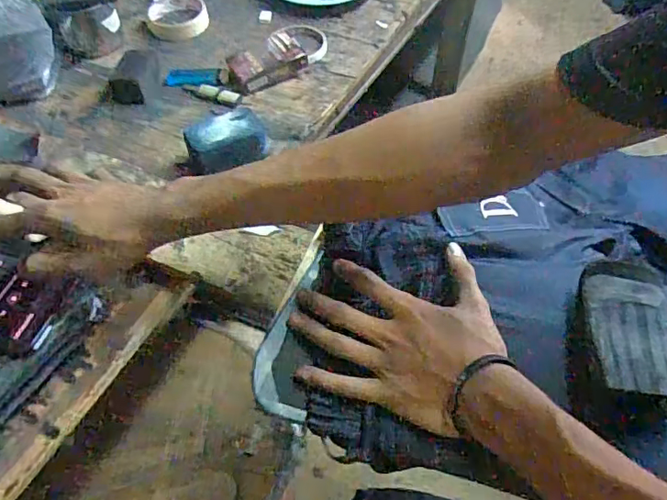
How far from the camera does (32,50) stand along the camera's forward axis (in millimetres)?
643

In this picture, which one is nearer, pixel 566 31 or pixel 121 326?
pixel 121 326

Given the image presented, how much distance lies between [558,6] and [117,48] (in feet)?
7.34

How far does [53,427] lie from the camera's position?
0.45m

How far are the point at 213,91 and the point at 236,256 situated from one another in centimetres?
27.8

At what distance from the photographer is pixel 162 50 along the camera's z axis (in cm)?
73.0

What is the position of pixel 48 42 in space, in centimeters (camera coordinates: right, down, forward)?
(-34.3, -25.1, 63.9)

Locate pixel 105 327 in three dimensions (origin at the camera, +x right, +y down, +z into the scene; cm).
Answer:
(-19.7, 6.5, 47.9)

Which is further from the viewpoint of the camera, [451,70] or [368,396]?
[451,70]

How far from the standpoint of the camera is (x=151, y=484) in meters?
0.79

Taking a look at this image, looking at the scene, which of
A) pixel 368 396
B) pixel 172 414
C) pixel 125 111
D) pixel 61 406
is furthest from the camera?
pixel 172 414

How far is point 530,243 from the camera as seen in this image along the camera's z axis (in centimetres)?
48.7

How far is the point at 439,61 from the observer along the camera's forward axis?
223.7 centimetres

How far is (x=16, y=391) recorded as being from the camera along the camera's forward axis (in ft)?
1.47

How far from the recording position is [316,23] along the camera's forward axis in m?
0.76

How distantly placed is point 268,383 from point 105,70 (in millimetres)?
503

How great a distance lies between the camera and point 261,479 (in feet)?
2.72

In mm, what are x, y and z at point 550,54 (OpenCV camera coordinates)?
(944, -847, 2189)

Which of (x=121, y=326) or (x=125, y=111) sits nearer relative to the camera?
(x=121, y=326)

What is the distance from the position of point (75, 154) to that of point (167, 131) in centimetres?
11.0

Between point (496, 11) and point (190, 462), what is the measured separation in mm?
2198

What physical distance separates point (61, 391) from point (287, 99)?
16.14 inches

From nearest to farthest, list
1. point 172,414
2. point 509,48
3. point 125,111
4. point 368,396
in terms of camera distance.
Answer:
point 368,396 → point 125,111 → point 172,414 → point 509,48
